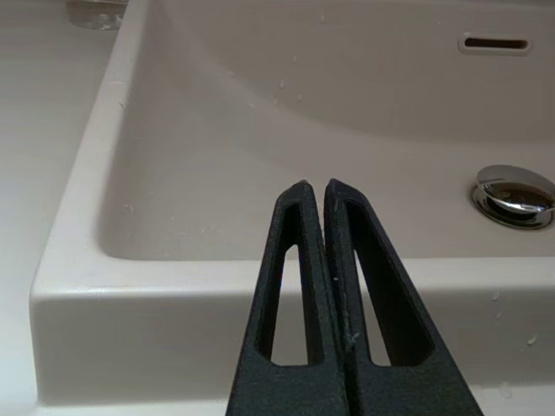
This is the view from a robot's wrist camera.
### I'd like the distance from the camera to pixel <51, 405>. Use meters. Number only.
0.199

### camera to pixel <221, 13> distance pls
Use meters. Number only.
0.456

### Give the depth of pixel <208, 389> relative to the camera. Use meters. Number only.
0.203

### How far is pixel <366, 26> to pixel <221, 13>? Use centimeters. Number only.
12.5

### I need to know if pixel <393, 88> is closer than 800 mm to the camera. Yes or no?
Yes.

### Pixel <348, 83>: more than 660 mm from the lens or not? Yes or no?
No.

